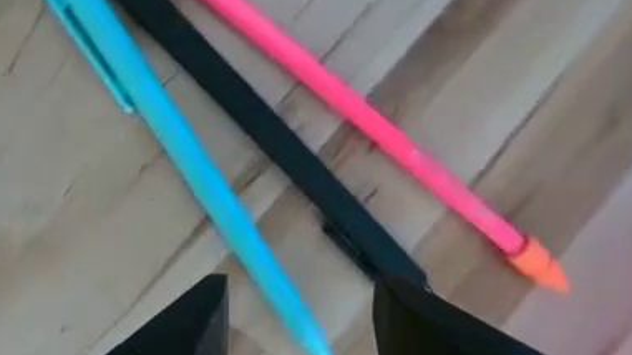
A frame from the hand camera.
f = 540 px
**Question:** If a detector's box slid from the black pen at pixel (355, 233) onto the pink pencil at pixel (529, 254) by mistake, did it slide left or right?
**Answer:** right

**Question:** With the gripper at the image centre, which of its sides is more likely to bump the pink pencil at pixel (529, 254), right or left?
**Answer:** right

